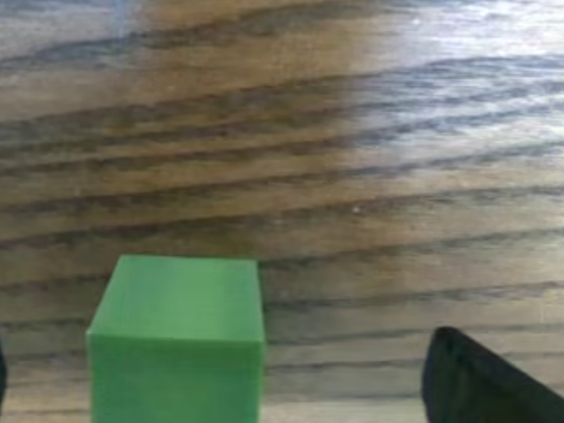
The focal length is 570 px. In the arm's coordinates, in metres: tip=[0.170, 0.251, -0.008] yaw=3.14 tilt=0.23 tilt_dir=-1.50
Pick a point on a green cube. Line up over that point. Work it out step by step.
Green cube: at (176, 361)
Where the gripper would land: (212, 354)
Offset right in the image: about -0.005 m
Offset up in the image: about 0.010 m
Image right, in the arm's axes = (cos(yaw), sin(yaw)) = (cos(3.14), sin(3.14)) = (-1.000, 0.002)
Image up, in the arm's axes = (-sin(yaw), cos(yaw)) = (-0.002, -1.000)
Move = offset right * image right + offset up * image up = -0.005 * (-1.000, 0.002) + 0.010 * (-0.002, -1.000) = (0.005, -0.010) m
Target = tip + move = (0.170, 0.251) + (0.005, -0.010) = (0.175, 0.241) m
Distance to move = sqrt(0.005^2 + (-0.010)^2) = 0.011 m
Lined up to begin with (within 0.02 m)? 0.011 < 0.02, so yes
